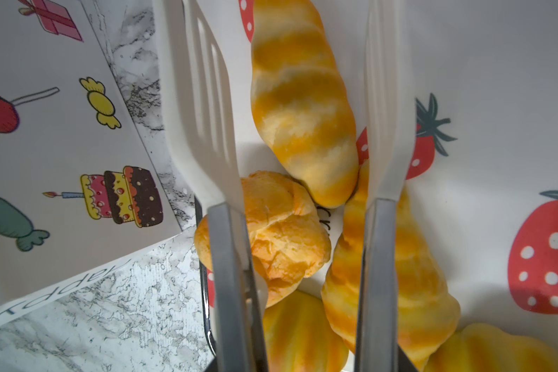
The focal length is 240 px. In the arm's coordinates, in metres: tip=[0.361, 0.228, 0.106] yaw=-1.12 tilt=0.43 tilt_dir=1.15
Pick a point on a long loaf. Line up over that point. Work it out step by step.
Long loaf: pixel (300, 109)
Going straight down, the gripper lands at: (335, 275)
Offset right in the image: about -0.020 m
Offset up in the image: about 0.093 m
Image right, in the arm's axes = (cos(yaw), sin(yaw)) = (cos(-1.12), sin(-1.12)) = (0.436, -0.900)
Image up, in the arm's axes = (-sin(yaw), cos(yaw)) = (0.900, 0.436)
Move = offset right * image right + offset up * image up = -0.020 * (0.436, -0.900) + 0.093 * (0.900, 0.436) = (0.075, 0.059) m
New position = tip + move = (0.361, 0.228) + (0.075, 0.059) = (0.436, 0.287) m
Length of the move = sqrt(0.075^2 + 0.059^2) = 0.095 m
Lined up already (within 0.02 m)? 0.095 >= 0.02, so no
